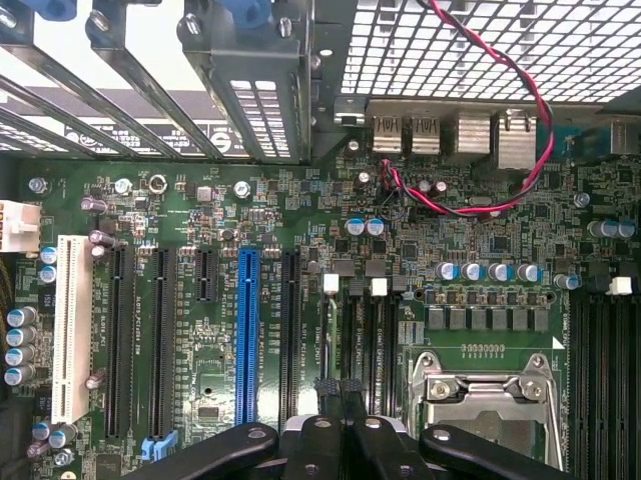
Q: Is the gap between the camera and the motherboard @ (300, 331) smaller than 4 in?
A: no
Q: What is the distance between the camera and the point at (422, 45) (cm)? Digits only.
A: 12.1
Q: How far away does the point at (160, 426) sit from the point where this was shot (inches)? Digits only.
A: 7.3
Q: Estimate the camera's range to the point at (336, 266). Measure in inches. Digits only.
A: 7.6
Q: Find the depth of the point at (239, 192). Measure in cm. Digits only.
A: 19.5
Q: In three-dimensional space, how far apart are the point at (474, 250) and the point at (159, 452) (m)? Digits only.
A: 0.178
